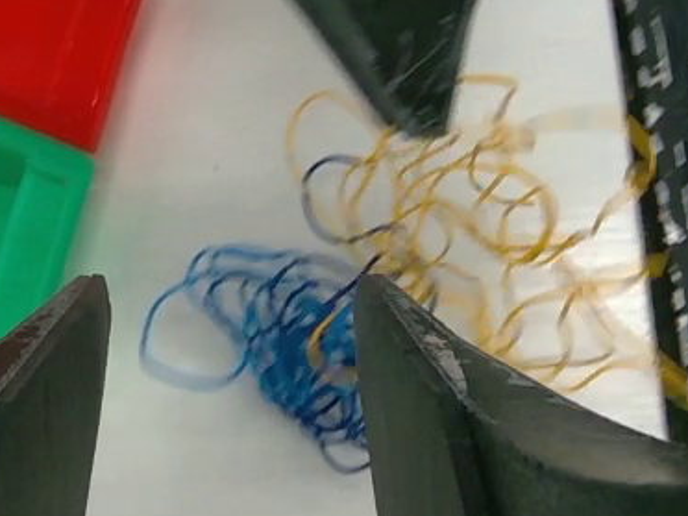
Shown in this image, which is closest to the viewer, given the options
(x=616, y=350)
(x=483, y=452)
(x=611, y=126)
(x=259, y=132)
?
(x=483, y=452)

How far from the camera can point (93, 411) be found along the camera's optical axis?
0.428ft

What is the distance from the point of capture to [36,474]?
9.4cm

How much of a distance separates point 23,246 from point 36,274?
1.3 centimetres

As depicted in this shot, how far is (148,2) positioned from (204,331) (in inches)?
6.78

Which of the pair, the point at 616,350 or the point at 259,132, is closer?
the point at 616,350

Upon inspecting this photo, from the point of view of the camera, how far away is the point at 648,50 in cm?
34.1

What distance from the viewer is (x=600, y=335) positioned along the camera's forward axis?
0.316 m

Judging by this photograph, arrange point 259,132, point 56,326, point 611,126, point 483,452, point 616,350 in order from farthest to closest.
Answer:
point 259,132 > point 611,126 > point 616,350 > point 56,326 > point 483,452

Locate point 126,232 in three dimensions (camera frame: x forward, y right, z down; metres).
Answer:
(0.357, -0.100, -0.012)

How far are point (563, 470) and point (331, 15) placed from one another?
12.4 centimetres

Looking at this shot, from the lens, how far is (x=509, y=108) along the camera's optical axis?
344mm

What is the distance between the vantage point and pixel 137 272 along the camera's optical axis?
35.1 centimetres

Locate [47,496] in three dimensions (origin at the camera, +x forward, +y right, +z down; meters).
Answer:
(0.100, -0.038, 0.030)

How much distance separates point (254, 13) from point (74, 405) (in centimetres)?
29.6

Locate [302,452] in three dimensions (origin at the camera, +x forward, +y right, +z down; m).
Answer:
(0.321, -0.018, 0.076)

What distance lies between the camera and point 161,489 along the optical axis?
325mm

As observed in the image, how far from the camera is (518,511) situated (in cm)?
6.8

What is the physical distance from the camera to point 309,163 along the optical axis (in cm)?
35.1

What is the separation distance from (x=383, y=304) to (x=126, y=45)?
10.65 inches

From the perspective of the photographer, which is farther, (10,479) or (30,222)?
(30,222)
